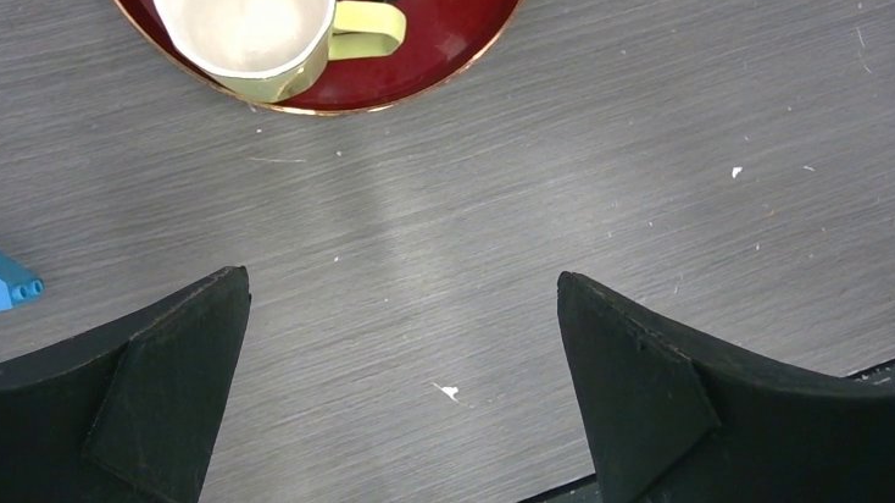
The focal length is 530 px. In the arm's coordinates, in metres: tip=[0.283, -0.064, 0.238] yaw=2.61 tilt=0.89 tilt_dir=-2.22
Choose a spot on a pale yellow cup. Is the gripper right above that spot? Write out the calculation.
Pale yellow cup: at (257, 25)
Spot straight below the gripper: (361, 242)
Offset right in the picture ~ -0.057 m
Offset up in the picture ~ 0.117 m
Picture right, in the arm's axes = (cos(yaw), sin(yaw)) = (cos(2.61), sin(2.61)) = (-0.862, 0.507)
Picture up, in the arm's axes = (-sin(yaw), cos(yaw)) = (-0.507, -0.862)
Move = offset right * picture right + offset up * picture up = -0.057 * (-0.862, 0.507) + 0.117 * (-0.507, -0.862) = (-0.010, -0.130) m
New position = tip + move = (0.283, -0.064) + (-0.010, -0.130) = (0.273, -0.194) m
Distance to move = sqrt((-0.010)**2 + (-0.130)**2) = 0.130 m
Lined up (within 0.02 m)? 0.130 >= 0.02, so no
